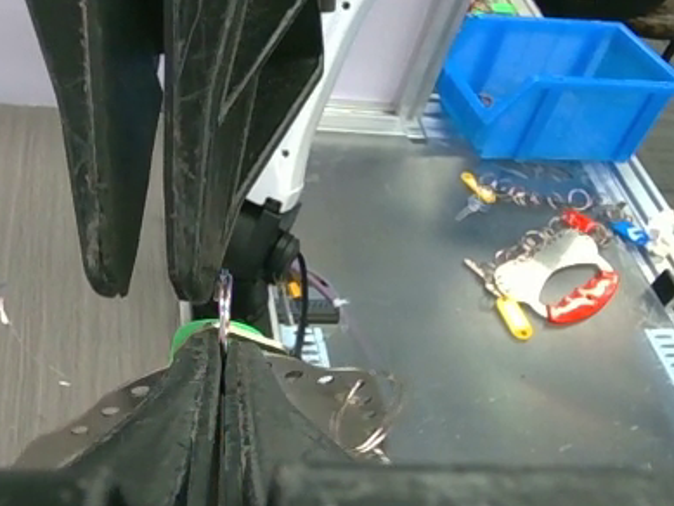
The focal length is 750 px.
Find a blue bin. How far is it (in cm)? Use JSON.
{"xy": [558, 87], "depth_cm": 80.5}
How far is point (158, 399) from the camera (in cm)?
10.5
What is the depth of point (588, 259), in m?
0.792
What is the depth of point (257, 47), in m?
0.166
